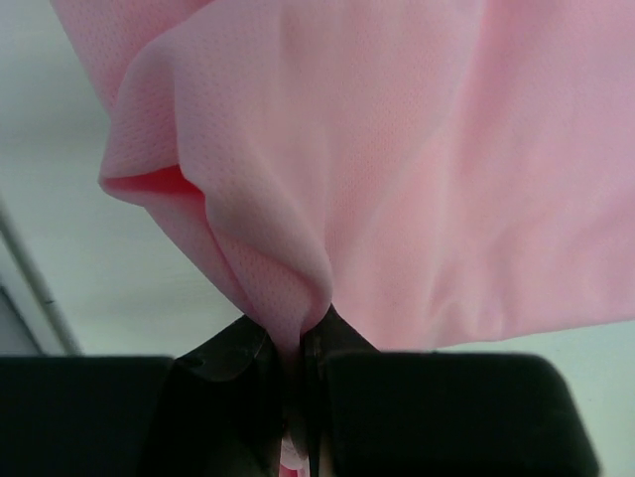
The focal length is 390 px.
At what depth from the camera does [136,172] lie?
3.79 inches

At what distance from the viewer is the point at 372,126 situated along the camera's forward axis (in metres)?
0.141

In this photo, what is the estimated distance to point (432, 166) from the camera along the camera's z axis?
0.163 metres

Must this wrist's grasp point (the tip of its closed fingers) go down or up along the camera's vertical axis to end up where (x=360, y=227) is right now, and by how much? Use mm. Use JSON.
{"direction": "up", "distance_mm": 24}

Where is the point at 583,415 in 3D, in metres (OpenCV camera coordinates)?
(0.234, 0.148, 0.331)

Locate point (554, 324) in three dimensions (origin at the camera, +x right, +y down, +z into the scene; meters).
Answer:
(0.147, 0.049, 0.235)

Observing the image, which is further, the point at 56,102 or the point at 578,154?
the point at 578,154

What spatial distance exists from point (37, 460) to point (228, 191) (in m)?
0.063

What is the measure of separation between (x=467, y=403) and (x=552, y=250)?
0.205 meters

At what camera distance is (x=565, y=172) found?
177mm

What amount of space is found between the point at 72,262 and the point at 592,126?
0.782ft

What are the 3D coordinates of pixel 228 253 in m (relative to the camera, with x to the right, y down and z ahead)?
(-0.020, 0.002, 0.092)

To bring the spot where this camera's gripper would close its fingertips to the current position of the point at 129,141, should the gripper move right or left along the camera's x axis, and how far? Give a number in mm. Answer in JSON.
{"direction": "left", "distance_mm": 39}

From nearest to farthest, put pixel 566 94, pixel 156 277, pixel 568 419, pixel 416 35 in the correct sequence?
pixel 568 419, pixel 416 35, pixel 566 94, pixel 156 277

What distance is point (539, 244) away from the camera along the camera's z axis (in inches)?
7.82

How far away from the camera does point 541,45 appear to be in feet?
0.478

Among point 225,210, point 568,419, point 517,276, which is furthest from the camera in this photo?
point 517,276

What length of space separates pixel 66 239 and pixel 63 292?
1.22 inches

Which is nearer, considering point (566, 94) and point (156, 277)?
point (566, 94)

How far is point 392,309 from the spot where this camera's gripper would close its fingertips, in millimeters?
67

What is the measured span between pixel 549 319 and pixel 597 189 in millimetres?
85

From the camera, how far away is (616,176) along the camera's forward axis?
18.2 centimetres

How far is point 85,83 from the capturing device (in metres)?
0.135

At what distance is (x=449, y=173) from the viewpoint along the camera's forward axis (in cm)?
16.8

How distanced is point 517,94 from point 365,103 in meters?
0.067

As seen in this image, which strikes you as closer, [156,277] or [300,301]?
[300,301]

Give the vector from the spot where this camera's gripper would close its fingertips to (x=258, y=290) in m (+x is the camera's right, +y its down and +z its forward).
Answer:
(-0.008, -0.006, -0.056)
